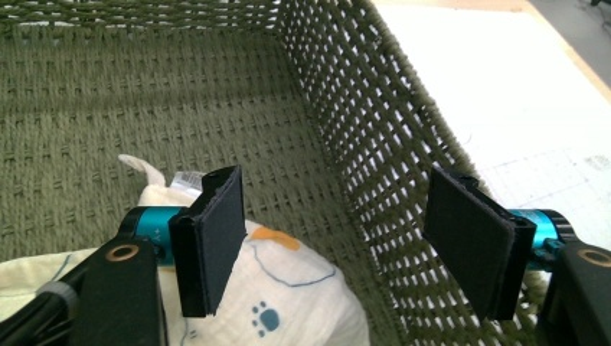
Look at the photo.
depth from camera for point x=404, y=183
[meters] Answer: 0.198 m
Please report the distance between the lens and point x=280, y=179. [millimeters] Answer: 253 mm
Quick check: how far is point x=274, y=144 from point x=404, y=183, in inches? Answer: 4.6 in
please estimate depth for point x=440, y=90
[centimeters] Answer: 38.3 cm
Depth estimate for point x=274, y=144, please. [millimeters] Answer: 267 mm
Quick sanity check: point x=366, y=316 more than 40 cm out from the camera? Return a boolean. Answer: false
